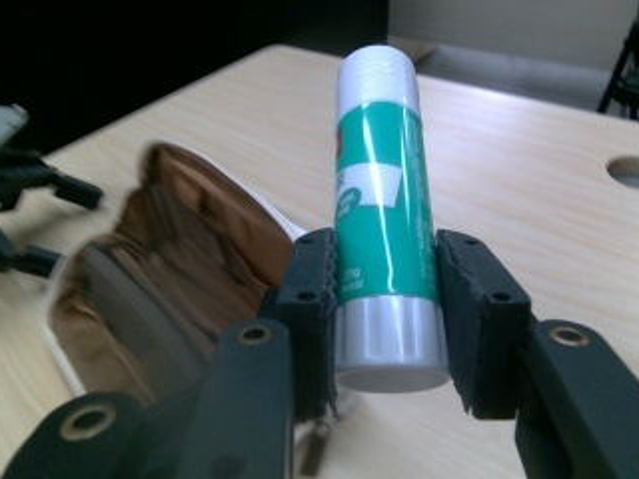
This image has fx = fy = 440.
### Report the depth value at the spot at (514, 270). Roughly is fine.
304 millimetres.

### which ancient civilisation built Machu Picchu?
The Inca

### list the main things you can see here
glue stick, gripper jaws, open pouch, table, second gripper at left

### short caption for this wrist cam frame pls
Gripper holding a glue stick near an open pouch

### in the picture how much farther away the spot at (328, 178) is than the spot at (2, 430)
Roughly is fine.
140 millimetres.

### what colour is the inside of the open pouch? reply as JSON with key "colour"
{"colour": "brown"}

### Find the depth of the glue stick at (380, 200). Roughly is fine.
97 millimetres.

### The spot at (62, 268) — depth? Roughly is fine.
319 millimetres.

